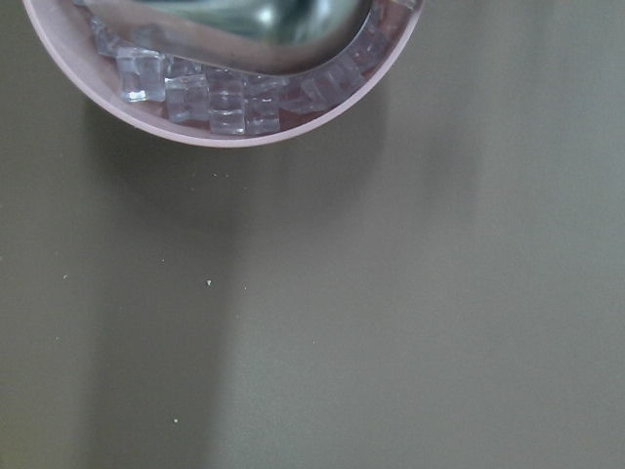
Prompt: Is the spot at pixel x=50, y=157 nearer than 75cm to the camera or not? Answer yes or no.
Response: yes

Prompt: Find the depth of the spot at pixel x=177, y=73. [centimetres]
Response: 25.0cm

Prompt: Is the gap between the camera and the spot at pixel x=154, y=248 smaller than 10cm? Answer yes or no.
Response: no

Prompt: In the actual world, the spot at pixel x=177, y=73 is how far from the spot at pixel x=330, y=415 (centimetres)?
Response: 24.1cm

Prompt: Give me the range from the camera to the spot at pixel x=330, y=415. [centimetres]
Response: 31.4cm

